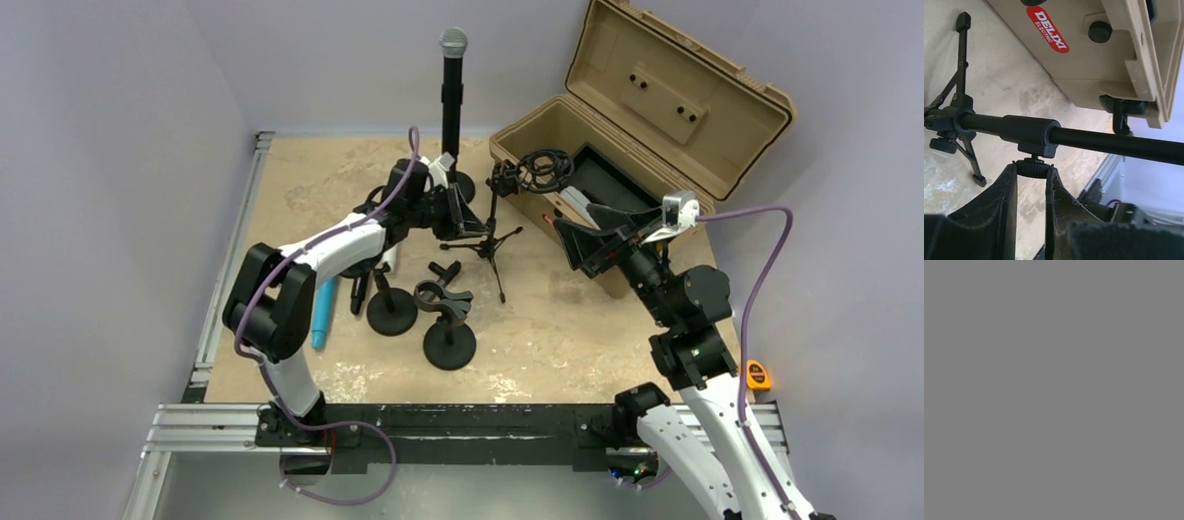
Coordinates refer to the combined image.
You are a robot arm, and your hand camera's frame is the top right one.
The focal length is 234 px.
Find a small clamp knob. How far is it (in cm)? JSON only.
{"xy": [1032, 166], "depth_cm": 13.3}
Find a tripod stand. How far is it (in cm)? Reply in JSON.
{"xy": [954, 116], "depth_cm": 18.3}
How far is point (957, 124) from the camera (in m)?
0.186
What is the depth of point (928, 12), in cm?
22.1
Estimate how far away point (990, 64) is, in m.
0.291
